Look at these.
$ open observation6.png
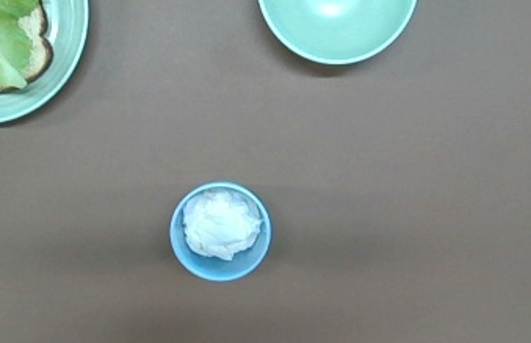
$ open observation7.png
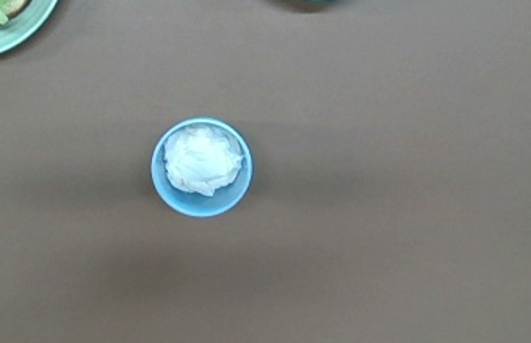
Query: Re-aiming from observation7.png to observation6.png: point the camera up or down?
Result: Up.
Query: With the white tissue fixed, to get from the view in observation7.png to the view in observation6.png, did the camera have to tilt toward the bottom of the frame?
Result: No.
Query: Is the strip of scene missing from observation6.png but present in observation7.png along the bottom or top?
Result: Bottom.
